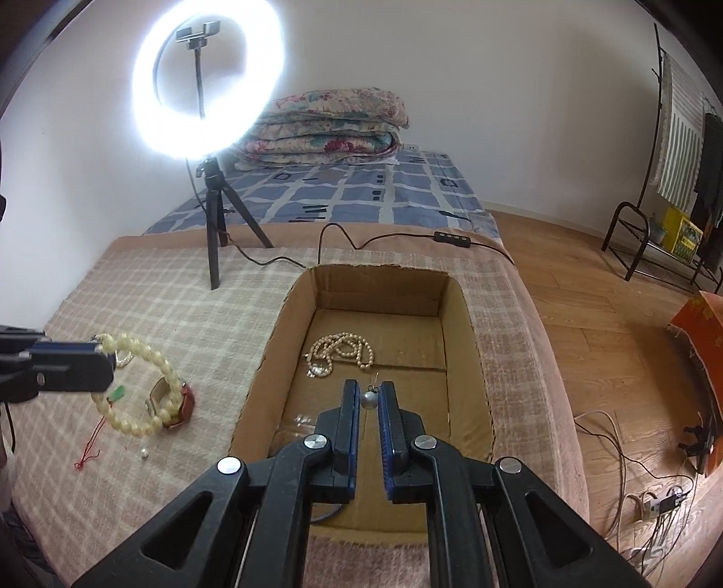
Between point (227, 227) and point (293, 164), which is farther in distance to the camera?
point (293, 164)

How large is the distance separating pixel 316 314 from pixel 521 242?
4.116ft

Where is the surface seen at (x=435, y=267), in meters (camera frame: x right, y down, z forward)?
(0.112, -0.073, 0.418)

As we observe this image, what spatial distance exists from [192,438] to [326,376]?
15.4cm

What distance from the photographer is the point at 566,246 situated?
1.207m

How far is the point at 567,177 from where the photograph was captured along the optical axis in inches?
46.88

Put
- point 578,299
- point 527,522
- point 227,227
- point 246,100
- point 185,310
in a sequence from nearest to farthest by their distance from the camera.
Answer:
1. point 527,522
2. point 246,100
3. point 185,310
4. point 227,227
5. point 578,299

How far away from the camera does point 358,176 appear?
855mm

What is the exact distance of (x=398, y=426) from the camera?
0.276 feet

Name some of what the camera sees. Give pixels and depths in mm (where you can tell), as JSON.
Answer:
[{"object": "wood floor", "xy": [610, 326]}, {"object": "box", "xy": [270, 361], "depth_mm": 225}, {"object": "loose pearl", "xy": [144, 454], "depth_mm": 191}, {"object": "bracelet", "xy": [135, 383]}, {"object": "pearl necklace", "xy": [338, 352]}, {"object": "black tripod", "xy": [213, 235], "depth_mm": 377}]

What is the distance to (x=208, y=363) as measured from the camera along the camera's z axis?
28.6 cm

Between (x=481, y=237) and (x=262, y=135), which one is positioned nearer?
(x=481, y=237)

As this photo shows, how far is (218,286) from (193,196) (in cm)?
74.6

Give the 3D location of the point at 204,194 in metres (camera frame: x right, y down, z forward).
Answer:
(-0.588, -0.443, 0.839)

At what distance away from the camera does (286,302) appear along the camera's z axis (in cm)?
26.3

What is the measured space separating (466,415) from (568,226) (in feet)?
6.104

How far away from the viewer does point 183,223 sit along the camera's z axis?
633mm

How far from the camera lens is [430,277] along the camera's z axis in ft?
0.997
